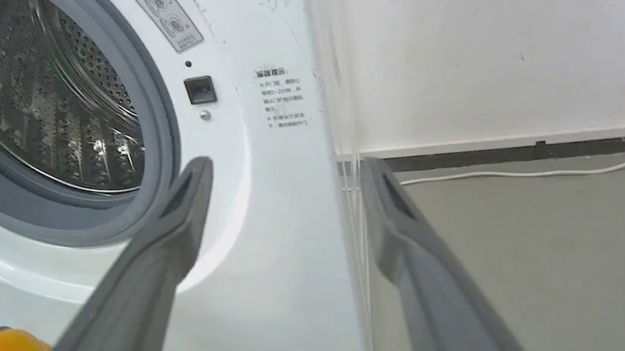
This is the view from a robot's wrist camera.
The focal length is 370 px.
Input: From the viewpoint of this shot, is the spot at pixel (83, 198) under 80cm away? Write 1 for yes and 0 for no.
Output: 1
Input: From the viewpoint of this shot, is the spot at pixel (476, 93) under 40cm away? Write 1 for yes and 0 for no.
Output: 0
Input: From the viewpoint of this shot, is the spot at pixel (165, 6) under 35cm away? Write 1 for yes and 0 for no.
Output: 1
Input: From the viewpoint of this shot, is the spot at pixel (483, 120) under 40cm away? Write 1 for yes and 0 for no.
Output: 0
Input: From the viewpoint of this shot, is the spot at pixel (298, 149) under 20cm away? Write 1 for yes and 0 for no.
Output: 0
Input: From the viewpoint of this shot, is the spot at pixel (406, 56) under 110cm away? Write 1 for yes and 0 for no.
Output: 1
